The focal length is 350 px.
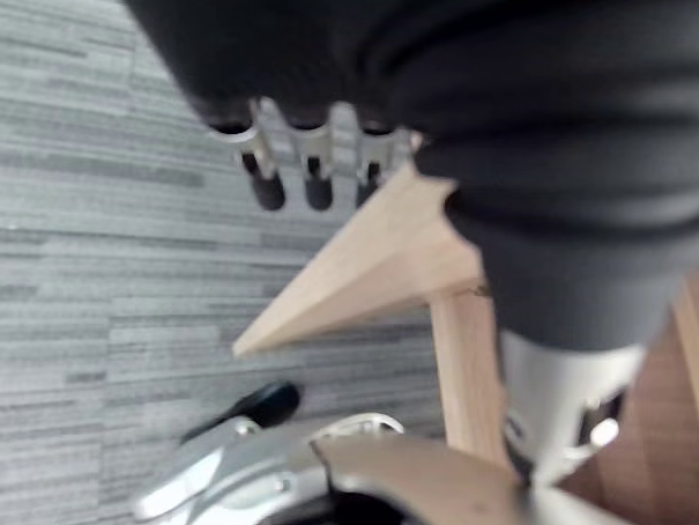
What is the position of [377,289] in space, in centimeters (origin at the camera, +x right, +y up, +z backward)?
(1.4, -1.4, -17.7)

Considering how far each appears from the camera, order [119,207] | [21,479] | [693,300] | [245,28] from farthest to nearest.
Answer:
[119,207] → [21,479] → [693,300] → [245,28]

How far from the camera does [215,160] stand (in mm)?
706

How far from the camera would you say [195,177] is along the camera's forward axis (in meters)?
0.683

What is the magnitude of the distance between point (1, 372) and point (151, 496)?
0.365m

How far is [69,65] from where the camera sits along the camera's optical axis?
2.164ft

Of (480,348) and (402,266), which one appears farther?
(480,348)

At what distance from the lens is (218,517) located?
5.47 inches

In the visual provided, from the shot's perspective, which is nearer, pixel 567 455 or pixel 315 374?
pixel 567 455

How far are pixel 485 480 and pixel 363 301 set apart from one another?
11.6cm

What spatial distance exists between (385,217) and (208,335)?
22.62 inches

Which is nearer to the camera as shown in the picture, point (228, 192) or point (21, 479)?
point (21, 479)

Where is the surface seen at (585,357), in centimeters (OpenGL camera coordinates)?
(4.1, -1.6, -5.8)

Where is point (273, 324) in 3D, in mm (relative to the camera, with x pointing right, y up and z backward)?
(-54, -44, -250)

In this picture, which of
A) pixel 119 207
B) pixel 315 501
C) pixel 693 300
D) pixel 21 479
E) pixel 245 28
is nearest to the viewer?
pixel 245 28

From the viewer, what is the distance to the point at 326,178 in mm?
191

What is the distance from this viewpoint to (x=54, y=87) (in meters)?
0.640

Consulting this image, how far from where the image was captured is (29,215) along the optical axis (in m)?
0.571

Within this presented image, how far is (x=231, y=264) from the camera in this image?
0.662 metres

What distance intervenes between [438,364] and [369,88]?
775 mm

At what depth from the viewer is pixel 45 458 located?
492 millimetres

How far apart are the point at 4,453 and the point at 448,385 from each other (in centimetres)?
73.2
